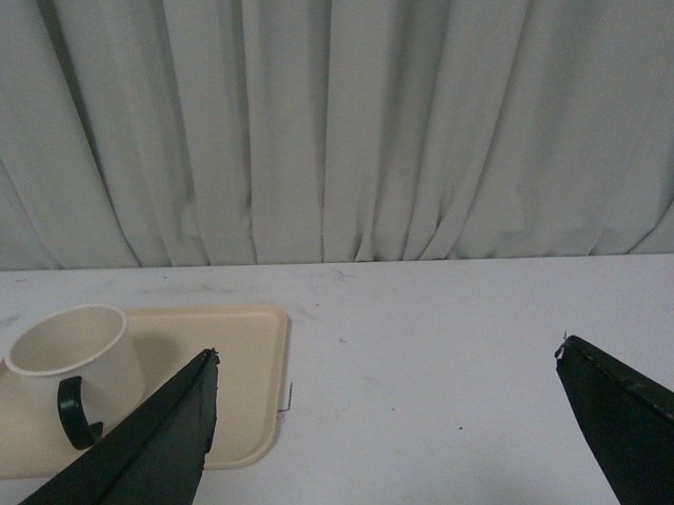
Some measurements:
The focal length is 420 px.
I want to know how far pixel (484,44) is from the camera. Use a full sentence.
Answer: In this image, the depth of pixel (484,44) is roughly 0.461 metres.
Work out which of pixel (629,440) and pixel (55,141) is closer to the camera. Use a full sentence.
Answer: In the comparison between pixel (629,440) and pixel (55,141), the closer to the camera is pixel (629,440).
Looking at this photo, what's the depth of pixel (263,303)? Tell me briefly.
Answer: By my estimate, pixel (263,303) is 0.565 metres from the camera.
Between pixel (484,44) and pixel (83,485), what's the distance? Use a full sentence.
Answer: Taking depth into account, pixel (484,44) and pixel (83,485) are 0.522 metres apart.
